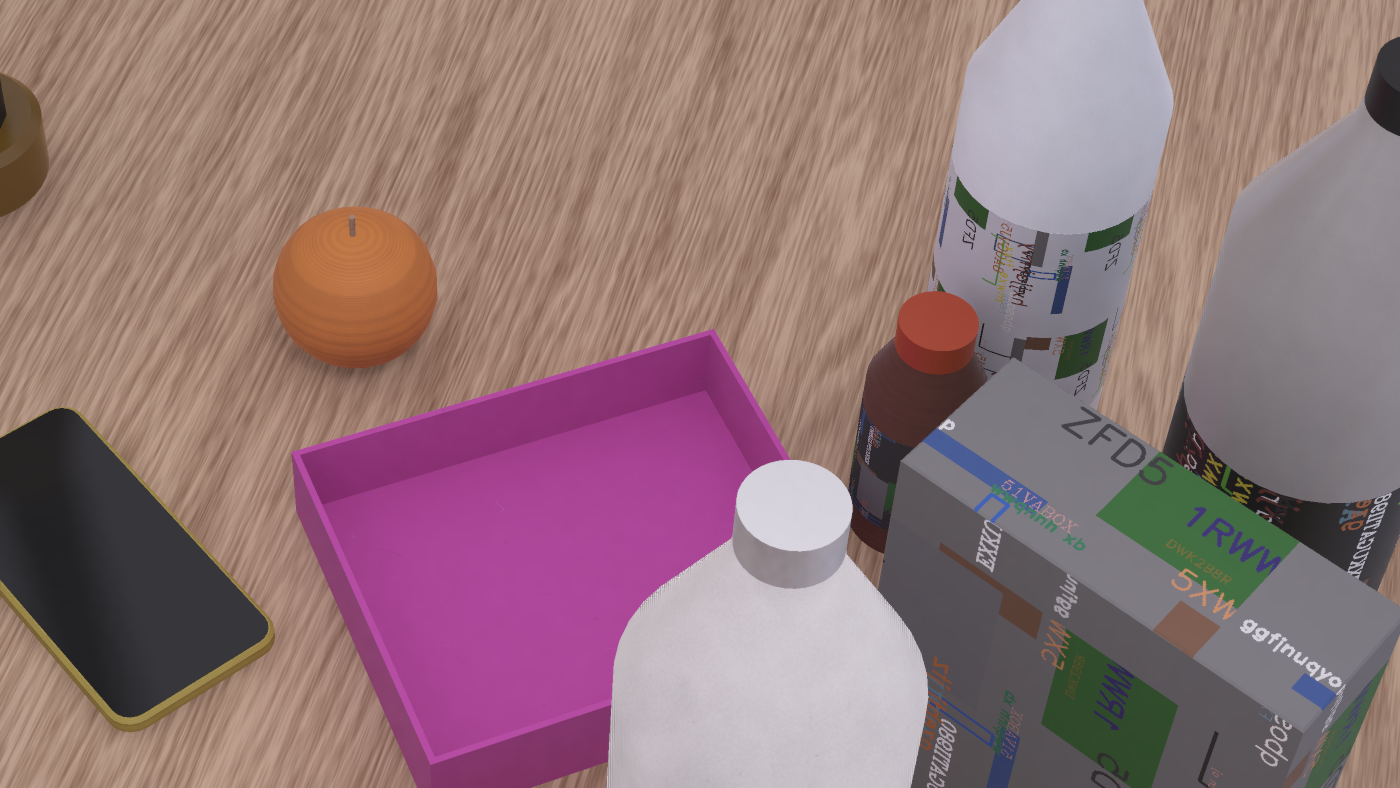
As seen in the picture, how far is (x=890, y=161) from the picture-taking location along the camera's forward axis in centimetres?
124.8

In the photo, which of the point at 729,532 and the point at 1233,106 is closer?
the point at 729,532

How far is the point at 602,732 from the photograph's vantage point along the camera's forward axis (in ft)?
3.33

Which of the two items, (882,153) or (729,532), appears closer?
(729,532)

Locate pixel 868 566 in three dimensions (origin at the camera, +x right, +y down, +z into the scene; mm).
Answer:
(66, 68, 1098)

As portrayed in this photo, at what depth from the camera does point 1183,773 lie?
85.8 cm

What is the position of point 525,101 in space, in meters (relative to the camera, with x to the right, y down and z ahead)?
(-0.079, -0.132, 1.259)

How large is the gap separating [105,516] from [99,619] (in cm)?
4.9

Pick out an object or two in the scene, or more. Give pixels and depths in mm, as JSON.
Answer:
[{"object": "tray", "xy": [526, 549], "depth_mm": 1090}]

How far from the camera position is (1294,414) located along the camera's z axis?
904mm

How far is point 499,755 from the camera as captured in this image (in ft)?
3.27

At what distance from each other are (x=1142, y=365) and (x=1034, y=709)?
0.32 meters

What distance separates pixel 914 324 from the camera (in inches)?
40.51

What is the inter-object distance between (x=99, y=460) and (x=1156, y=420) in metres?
0.43

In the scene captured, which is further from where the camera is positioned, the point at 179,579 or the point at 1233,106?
the point at 1233,106

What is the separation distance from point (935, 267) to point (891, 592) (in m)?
0.20

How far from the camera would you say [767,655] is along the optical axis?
0.73 meters

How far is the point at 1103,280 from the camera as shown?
1041 mm
